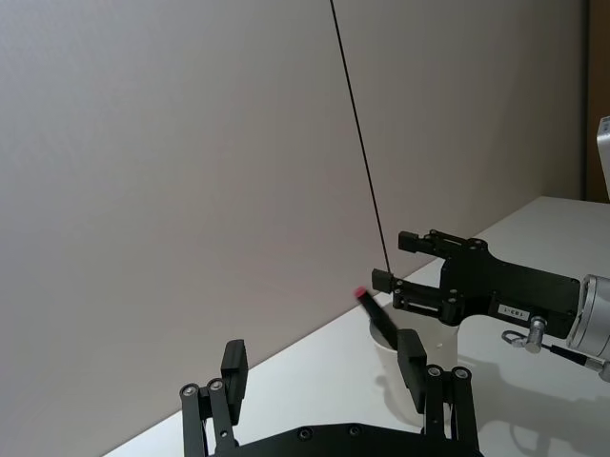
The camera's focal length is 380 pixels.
Guess how far the spot at pixel (157, 276) is from the lens.
Its depth is about 450 millimeters.

How far away from the viewer does the spot at pixel (152, 59) sit?
It's 404 millimeters away.

Compare the depth of the spot at pixel (477, 362) and the spot at pixel (546, 29). Which is farther?
The spot at pixel (546, 29), I'd say.

Which sits further from the lens, the spot at pixel (233, 234) or the spot at pixel (570, 338)?
The spot at pixel (233, 234).

So how far is the spot at pixel (233, 234) from the spot at pixel (570, 338)?
It comes to 366 millimeters.

Would you say the spot at pixel (106, 146) lies more than 200 millimeters from where the camera is?
Yes

Please estimate how far the spot at pixel (546, 29) lies from the spot at pixel (106, 146).
Around 775 millimeters.

